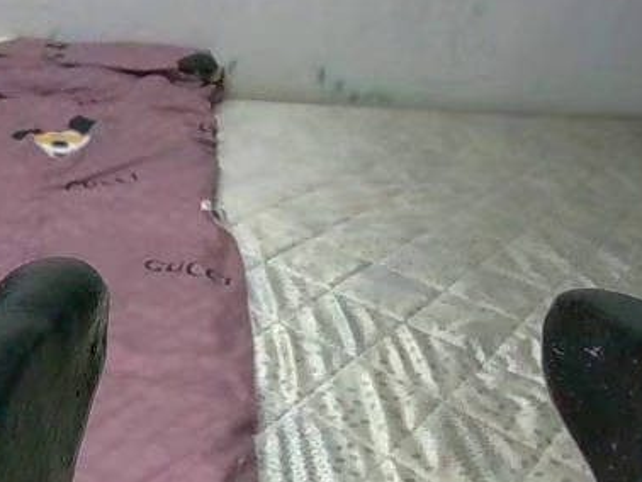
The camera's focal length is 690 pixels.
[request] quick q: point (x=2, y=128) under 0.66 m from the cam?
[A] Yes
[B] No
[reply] [B]
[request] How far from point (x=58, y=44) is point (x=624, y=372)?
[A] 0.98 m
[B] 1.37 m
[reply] [B]
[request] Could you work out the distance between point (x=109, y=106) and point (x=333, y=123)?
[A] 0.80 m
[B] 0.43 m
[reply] [B]
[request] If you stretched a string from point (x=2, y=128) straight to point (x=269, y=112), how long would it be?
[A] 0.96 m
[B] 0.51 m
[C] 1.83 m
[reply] [B]
